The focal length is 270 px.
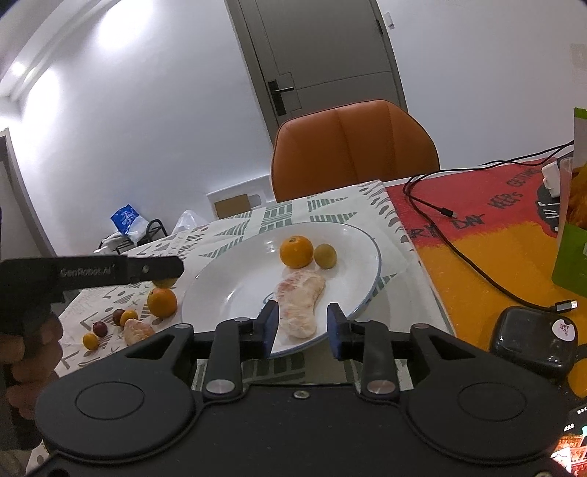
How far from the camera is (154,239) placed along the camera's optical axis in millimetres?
1861

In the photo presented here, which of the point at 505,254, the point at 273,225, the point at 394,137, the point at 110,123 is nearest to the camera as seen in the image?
the point at 505,254

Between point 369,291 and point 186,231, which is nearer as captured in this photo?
point 369,291

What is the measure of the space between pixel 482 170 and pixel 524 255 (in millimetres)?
297

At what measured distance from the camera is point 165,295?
30.9cm

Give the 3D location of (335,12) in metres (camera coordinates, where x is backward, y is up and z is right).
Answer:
(-1.215, 1.398, 0.200)

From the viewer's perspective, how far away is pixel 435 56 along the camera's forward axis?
88.0 cm

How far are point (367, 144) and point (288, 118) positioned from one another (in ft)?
3.219

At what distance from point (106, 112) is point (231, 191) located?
1197 mm

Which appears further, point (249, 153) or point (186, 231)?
point (249, 153)

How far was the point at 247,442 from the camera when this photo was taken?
0.040 meters

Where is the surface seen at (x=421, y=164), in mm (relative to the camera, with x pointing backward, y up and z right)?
(-688, 215, 331)

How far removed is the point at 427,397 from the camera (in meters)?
0.049

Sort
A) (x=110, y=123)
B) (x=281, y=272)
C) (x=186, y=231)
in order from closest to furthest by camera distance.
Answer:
(x=281, y=272) → (x=186, y=231) → (x=110, y=123)

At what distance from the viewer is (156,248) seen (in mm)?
554

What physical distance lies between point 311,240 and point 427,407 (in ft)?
0.932

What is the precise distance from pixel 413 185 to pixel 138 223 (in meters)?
1.952

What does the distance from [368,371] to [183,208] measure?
6.571 ft

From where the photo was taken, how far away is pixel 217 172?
172.6 cm

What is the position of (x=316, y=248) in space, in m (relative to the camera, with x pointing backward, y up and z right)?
(-0.302, -0.006, 0.016)

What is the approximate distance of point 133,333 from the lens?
0.274 meters

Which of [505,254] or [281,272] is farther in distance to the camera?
[281,272]

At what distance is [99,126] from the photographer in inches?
59.61
